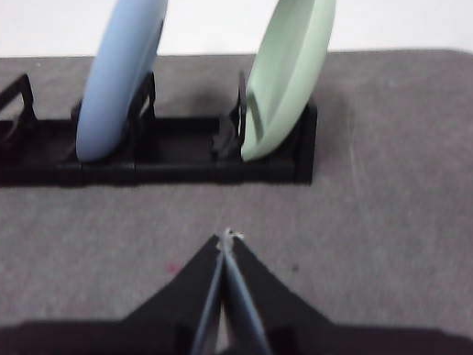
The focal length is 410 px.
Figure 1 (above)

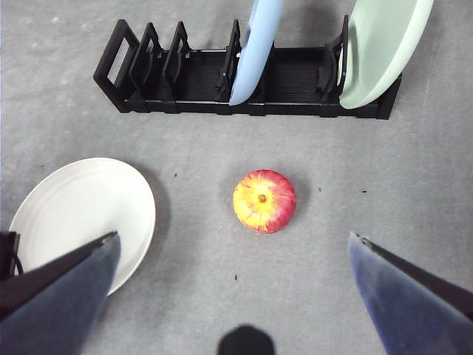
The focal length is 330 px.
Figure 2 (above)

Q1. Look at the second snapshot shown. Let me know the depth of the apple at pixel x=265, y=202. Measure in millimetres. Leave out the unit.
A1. 361

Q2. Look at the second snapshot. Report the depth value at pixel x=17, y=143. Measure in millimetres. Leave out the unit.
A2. 539

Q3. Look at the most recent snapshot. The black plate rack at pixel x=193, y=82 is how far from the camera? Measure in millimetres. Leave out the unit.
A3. 527

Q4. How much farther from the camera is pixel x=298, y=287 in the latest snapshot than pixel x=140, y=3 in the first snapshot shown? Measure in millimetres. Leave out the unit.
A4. 64

